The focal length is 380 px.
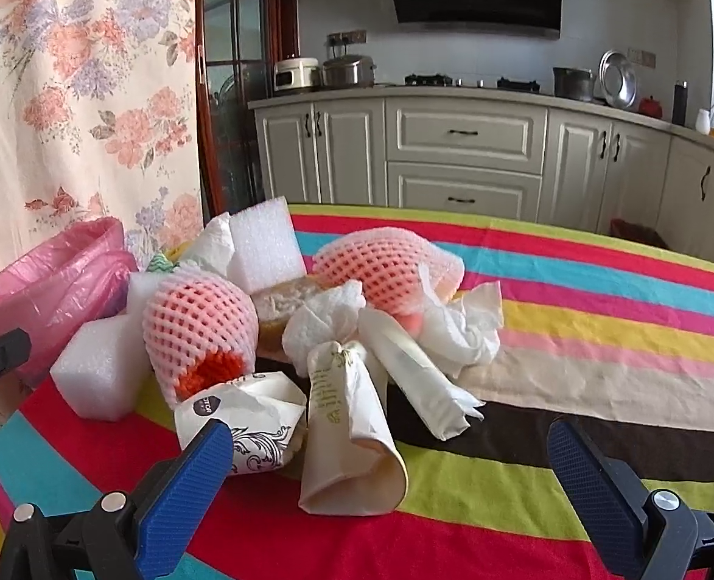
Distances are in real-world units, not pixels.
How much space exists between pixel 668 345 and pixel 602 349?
0.078m

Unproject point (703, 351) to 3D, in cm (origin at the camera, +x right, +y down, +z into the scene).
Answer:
(31.3, 4.9, 22.9)

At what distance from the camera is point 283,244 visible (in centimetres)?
30.0

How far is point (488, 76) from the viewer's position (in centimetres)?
178.1

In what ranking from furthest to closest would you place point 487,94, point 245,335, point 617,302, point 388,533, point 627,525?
point 487,94
point 617,302
point 245,335
point 388,533
point 627,525

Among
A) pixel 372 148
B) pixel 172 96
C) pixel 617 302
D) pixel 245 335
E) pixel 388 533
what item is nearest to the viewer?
pixel 388 533

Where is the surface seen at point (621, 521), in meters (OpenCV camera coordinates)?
(0.056, 0.049, 0.054)

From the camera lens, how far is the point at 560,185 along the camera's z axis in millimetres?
1461

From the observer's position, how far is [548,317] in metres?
0.297

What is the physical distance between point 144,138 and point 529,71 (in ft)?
6.377

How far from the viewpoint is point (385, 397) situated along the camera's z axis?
0.217 m

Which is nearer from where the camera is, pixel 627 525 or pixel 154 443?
pixel 627 525

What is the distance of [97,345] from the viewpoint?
0.758 ft

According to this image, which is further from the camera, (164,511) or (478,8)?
(478,8)

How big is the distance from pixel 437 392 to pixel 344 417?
0.051m

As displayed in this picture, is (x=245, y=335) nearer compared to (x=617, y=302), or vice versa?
(x=245, y=335)

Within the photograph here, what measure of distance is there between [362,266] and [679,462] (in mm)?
275

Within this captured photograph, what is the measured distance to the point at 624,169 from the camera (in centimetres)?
128.6

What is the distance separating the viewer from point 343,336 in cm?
24.2

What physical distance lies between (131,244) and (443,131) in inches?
55.29

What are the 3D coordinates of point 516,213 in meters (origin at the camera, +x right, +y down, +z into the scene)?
(0.735, -0.369, 1.619)

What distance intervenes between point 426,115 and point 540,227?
130.7 cm

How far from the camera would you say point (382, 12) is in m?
1.819
